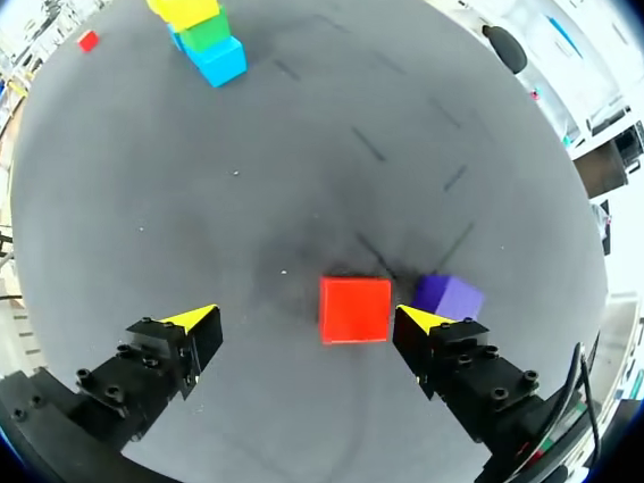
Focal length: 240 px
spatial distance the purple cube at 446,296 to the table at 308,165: 109 millimetres
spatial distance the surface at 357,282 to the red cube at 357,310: 13 millimetres
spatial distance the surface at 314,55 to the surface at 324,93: 48 millimetres
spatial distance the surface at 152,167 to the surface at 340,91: 147 millimetres
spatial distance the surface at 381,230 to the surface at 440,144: 85 millimetres
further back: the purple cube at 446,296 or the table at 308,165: The table
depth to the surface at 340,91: 151 millimetres
